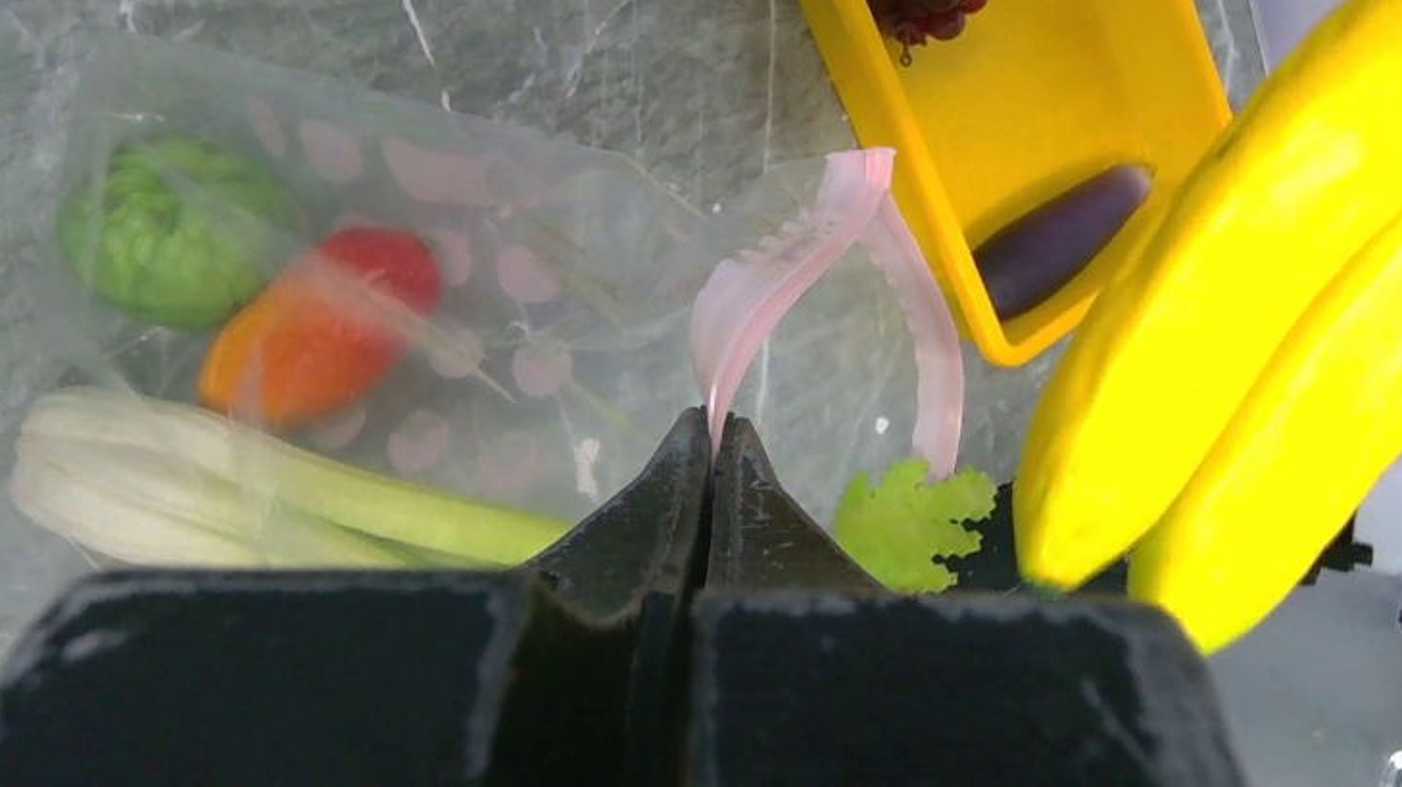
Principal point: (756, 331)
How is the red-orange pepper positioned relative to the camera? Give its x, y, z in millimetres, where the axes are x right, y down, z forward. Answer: (-185, 6, 341)
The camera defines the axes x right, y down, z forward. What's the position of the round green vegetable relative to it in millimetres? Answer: (-236, -41, 330)
